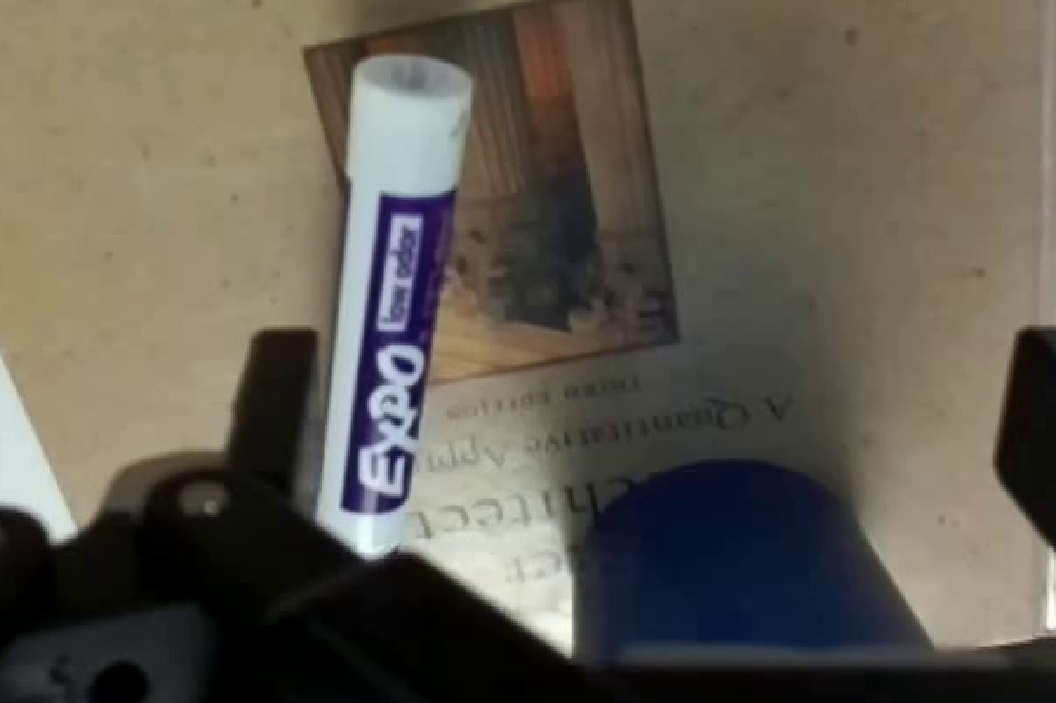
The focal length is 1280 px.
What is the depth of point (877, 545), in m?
0.250
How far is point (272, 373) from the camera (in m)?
0.141
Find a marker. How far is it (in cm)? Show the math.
Location: (392, 321)
Opposite edges: (338, 299), (437, 308)
Span in the image = sqrt((437 - 338)^2 + (308 - 299)^2) = 99 px
Physical span: about 1.6 cm
Depth = focal length * physical span / span in the image = 1280 * 1.6 / 99 = 20.7 cm
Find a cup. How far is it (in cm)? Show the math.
Location: (740, 564)
Opposite edges: (579, 561), (875, 553)
Span in the image = sqrt((875 - 579)^2 + (561 - 553)^2) = 296 px
Physical span: about 5.3 cm
Depth = focal length * physical span / span in the image = 1280 * 5.3 / 296 = 22.9 cm
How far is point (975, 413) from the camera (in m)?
0.236
